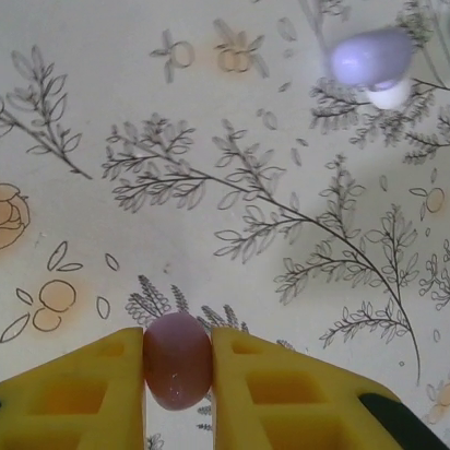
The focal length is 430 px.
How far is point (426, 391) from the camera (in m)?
0.17
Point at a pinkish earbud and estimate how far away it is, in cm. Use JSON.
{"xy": [178, 357], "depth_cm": 8.2}
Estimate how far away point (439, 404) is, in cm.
18.0
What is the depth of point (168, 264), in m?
0.11
